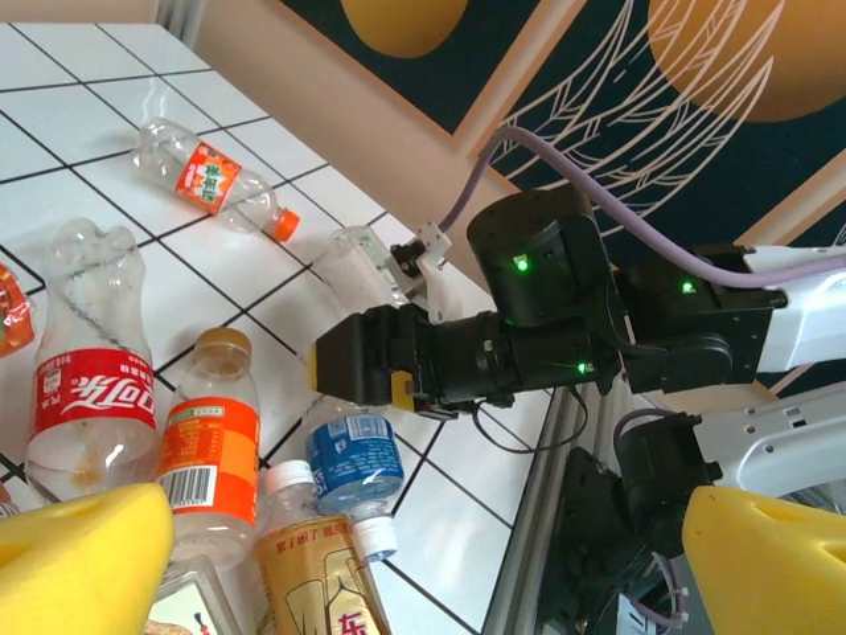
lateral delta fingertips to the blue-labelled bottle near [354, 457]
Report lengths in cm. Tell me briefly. 4.6 centimeters to the left, approximately.
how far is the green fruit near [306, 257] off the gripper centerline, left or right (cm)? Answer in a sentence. I can't tell, because I don't see any green fruit.
